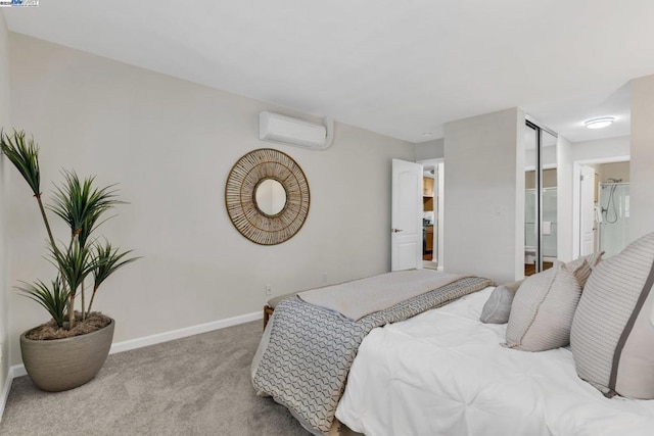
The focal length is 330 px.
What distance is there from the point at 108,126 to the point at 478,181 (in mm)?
3893

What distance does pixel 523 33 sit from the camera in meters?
2.26

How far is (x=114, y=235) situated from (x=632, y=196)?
14.9 ft

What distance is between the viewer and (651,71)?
2854mm

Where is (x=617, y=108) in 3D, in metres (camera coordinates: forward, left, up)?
(3.74, -3.27, 1.23)

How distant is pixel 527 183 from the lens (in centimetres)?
406

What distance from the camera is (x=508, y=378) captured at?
1192mm

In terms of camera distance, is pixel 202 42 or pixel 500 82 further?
pixel 500 82

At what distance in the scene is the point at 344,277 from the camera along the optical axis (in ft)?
15.0

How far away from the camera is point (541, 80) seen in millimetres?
3027

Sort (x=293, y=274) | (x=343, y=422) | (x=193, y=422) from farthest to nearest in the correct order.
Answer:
(x=293, y=274)
(x=193, y=422)
(x=343, y=422)

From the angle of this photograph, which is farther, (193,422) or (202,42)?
(202,42)

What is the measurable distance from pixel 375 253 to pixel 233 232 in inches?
90.6

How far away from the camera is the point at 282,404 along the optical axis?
1888 millimetres

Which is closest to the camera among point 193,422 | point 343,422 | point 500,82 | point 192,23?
point 343,422

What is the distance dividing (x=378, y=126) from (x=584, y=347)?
3.87m

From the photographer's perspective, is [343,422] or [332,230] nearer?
[343,422]

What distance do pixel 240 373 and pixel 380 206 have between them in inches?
129

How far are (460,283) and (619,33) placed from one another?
2036mm

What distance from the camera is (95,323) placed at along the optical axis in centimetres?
231

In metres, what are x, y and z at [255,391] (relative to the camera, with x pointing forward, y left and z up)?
(2.14, 0.46, -1.12)

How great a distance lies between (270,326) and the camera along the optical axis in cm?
211

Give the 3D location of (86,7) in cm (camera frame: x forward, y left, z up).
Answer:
(207, 150, 131)
